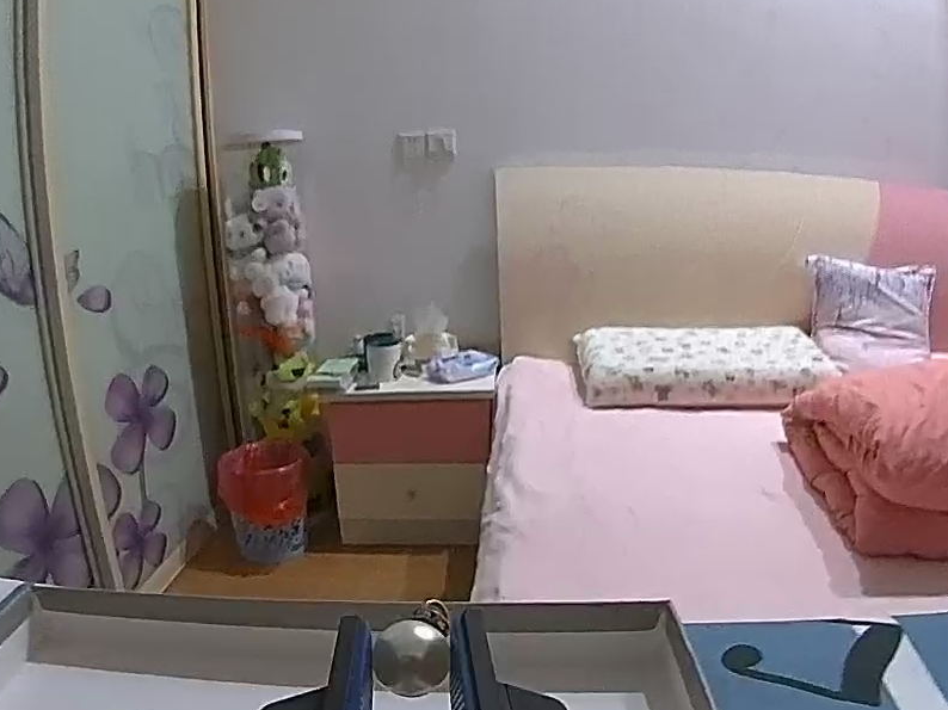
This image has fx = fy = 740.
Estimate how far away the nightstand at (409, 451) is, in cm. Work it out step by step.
Real size ≈ 46.6 cm
Edge pixels: (409, 378), (409, 544)
Apparent size = 544 - 378 = 166 px
Depth = focal length * real size / apparent size = 740 * 46.6 / 166 = 207.7 cm
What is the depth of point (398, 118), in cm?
201.9
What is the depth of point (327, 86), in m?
2.016
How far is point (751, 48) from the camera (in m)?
1.771
